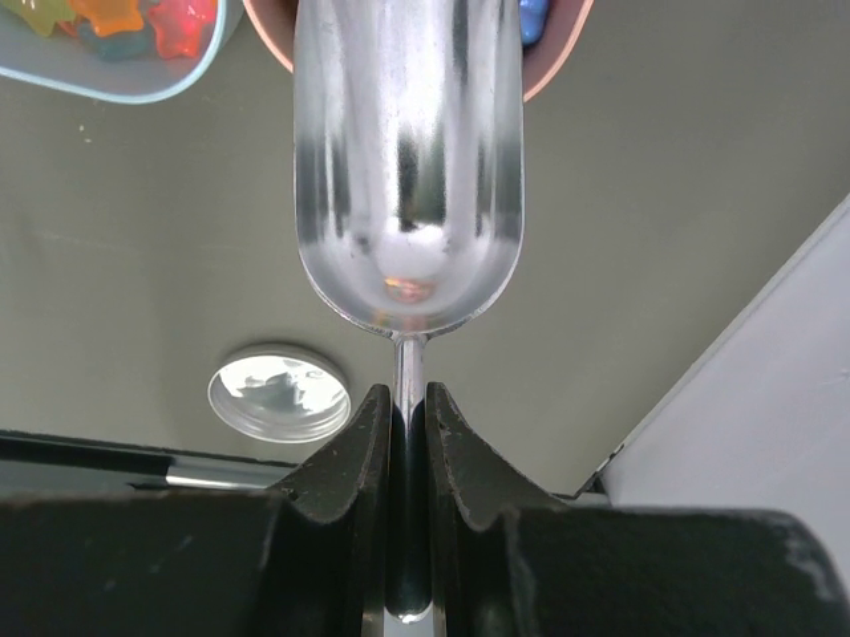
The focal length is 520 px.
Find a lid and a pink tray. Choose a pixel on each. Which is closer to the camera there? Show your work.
Lid: pixel (280, 393), depth ~ 33.2 cm
Pink tray: pixel (561, 51), depth ~ 16.9 cm
Compare the depths: 16.9 < 33.2
Closer to the camera: pink tray
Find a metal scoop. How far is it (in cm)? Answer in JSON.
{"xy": [408, 174], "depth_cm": 11.2}
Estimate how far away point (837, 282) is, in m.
0.282
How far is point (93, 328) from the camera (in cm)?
29.3
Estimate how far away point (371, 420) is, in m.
0.115
